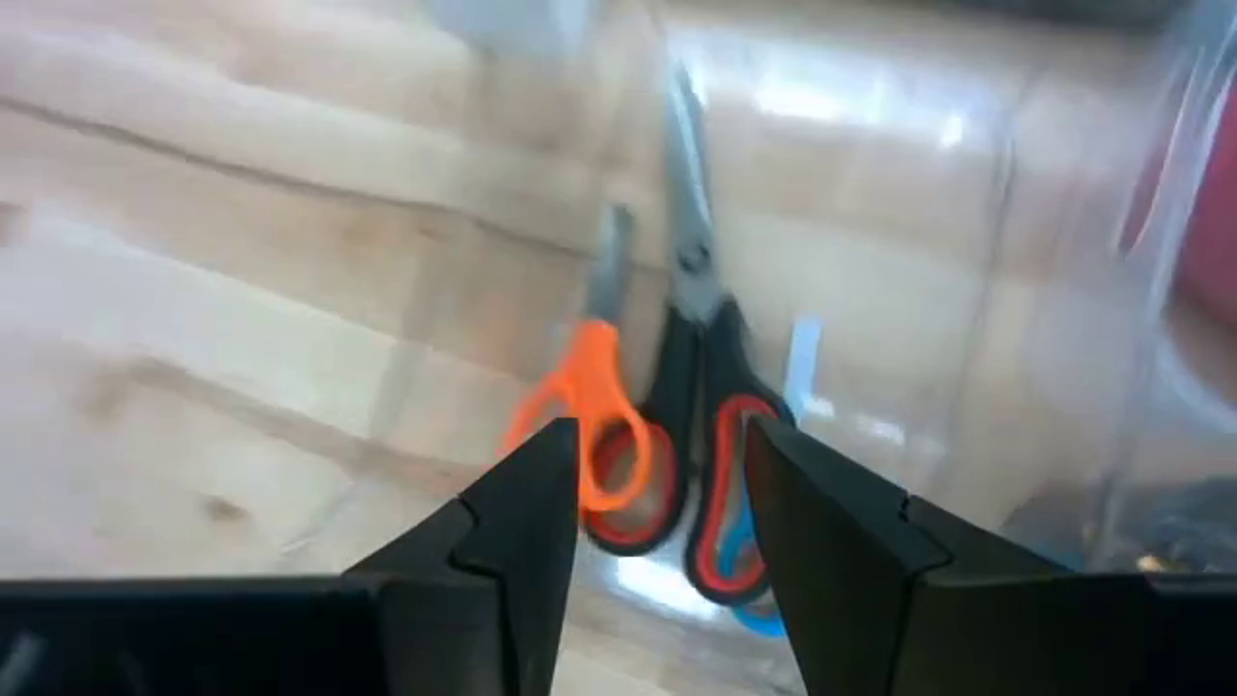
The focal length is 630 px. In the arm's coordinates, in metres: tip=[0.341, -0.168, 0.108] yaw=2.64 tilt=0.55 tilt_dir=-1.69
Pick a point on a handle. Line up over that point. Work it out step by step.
Handle: at (741, 397)
Spot straight below the gripper: (721, 446)
Offset right in the picture ≈ 0.007 m
Offset up in the picture ≈ 0.017 m
Picture right, in the arm's axes = (cos(yaw), sin(yaw)) = (cos(2.64), sin(2.64)) = (-0.877, 0.481)
Picture up, in the arm's axes = (-sin(yaw), cos(yaw)) = (-0.481, -0.877)
Move = offset right × picture right + offset up × picture up = 0.007 × (-0.877, 0.481) + 0.017 × (-0.481, -0.877) = (-0.014, -0.012) m
Target = tip + move = (0.341, -0.168) + (-0.014, -0.012) = (0.327, -0.180) m
Length of the move = √((-0.014)² + (-0.012)²) = 0.018 m
Lined up already (within 0.02 m)? 0.018 < 0.02, so yes
